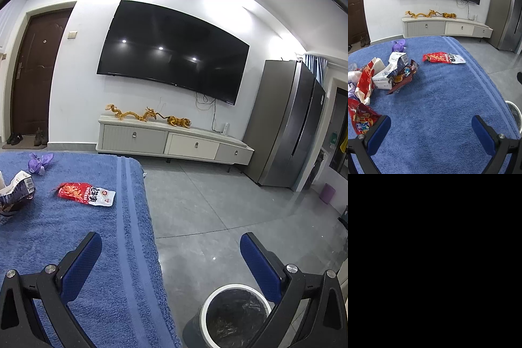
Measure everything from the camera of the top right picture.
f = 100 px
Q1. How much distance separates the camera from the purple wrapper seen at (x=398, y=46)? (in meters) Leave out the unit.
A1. 0.304

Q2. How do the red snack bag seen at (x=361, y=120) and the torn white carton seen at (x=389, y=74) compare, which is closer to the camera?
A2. red snack bag

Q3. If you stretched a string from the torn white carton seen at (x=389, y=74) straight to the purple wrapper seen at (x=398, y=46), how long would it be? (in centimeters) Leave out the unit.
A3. 15.4

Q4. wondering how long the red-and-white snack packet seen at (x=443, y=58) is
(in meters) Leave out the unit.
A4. 0.146

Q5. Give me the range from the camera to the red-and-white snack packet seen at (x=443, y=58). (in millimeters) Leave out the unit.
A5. 313

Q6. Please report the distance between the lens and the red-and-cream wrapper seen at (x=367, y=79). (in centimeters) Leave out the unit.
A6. 20.3

